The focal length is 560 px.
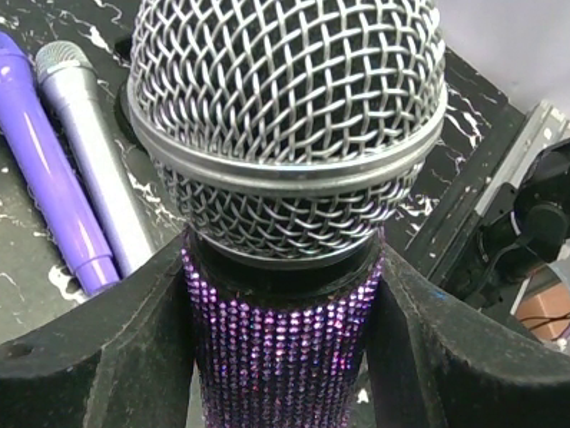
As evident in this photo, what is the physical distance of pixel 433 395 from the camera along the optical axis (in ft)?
0.262

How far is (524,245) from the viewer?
515mm

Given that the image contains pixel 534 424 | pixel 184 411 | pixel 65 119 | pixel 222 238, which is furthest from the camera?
pixel 65 119

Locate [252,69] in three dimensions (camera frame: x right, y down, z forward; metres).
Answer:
(-0.004, -0.019, 0.073)

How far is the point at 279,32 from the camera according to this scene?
0.073m

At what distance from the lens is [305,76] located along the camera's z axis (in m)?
0.074

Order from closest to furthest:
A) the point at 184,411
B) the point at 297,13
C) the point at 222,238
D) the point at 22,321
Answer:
the point at 297,13 → the point at 222,238 → the point at 184,411 → the point at 22,321

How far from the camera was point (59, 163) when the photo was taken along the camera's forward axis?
423mm

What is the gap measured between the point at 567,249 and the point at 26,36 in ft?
1.960

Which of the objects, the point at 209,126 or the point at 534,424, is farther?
the point at 209,126

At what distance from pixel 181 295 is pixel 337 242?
1.54 inches

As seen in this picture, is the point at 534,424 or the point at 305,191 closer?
the point at 534,424

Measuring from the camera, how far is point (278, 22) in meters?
0.073

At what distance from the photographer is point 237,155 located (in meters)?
0.078

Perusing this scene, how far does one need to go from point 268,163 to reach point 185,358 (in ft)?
0.199

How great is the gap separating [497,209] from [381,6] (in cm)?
57.8

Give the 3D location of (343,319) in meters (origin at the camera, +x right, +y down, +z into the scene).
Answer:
(0.011, 0.020, 0.108)

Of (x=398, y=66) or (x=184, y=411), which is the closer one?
(x=398, y=66)

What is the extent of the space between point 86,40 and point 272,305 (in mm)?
500

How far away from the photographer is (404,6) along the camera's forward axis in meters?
0.079

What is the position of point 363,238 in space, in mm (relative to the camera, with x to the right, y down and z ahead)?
(13, 4, 95)

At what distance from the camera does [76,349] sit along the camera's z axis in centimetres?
7.4
